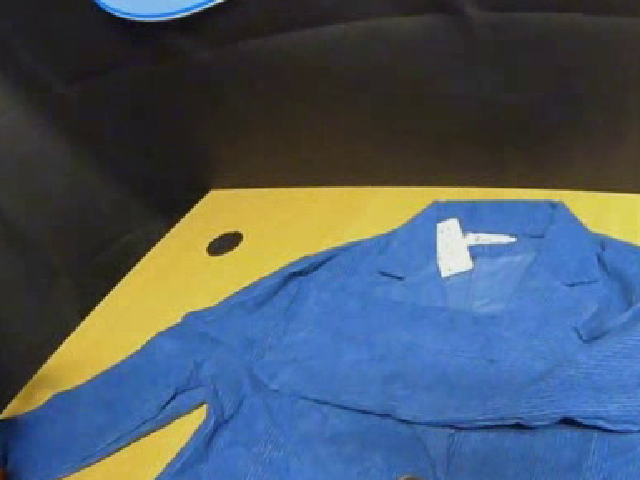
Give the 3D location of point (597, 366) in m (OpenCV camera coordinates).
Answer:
(0.197, 0.095, 0.329)

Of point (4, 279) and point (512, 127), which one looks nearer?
point (512, 127)

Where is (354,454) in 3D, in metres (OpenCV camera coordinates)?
(0.026, 0.176, 0.358)

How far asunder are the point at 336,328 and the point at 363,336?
3.3 centimetres

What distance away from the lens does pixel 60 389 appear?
1.829 ft

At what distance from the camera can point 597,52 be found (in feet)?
1.367

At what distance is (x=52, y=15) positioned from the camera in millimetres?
608

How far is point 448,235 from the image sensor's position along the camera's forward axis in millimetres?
566

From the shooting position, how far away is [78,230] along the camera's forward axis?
86.4cm

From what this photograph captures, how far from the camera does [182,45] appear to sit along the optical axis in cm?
61.1

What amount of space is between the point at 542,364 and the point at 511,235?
19.8cm

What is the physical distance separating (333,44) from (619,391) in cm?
46.5

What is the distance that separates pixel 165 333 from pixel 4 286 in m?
0.429

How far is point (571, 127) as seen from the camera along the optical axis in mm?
502

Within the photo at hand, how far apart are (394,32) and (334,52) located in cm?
7.7

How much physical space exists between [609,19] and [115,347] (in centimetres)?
65.4

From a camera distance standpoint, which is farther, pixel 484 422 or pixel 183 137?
pixel 183 137

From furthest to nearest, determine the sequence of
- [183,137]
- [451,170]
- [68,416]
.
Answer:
[183,137]
[451,170]
[68,416]

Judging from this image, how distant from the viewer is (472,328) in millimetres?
438

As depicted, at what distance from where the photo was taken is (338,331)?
1.610ft

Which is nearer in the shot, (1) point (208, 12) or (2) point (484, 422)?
(2) point (484, 422)

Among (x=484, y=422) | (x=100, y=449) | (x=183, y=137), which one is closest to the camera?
(x=484, y=422)

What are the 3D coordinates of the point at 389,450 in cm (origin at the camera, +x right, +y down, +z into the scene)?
(5.1, 17.0, 35.1)
